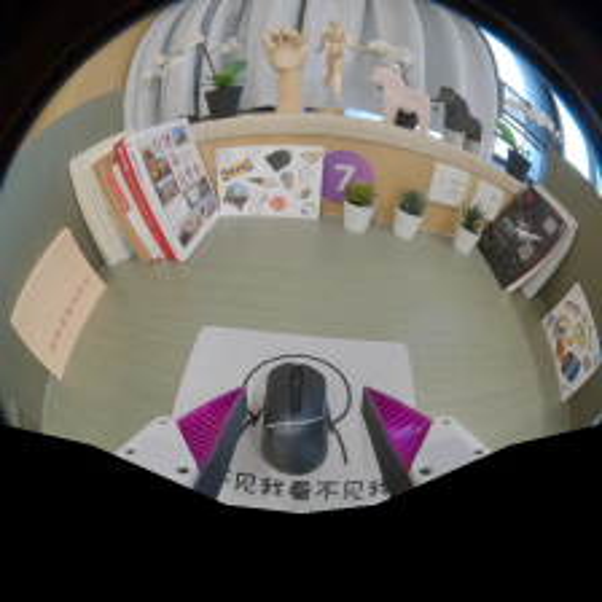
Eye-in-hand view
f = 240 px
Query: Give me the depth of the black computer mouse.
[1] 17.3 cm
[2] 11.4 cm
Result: [1]
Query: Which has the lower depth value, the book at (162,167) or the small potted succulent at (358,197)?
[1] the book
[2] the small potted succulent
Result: [1]
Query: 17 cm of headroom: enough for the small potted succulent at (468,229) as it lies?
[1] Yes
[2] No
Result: [1]
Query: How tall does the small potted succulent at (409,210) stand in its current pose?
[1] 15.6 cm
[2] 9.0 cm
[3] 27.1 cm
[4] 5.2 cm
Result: [2]
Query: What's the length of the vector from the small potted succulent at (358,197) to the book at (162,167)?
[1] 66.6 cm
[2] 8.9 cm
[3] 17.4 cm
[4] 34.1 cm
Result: [4]
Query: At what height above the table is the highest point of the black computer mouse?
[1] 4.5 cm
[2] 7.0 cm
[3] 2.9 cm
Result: [1]
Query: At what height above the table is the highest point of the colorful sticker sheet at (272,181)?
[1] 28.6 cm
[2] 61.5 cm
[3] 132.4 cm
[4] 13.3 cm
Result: [4]
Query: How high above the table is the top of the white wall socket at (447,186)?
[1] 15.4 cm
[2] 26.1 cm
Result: [1]
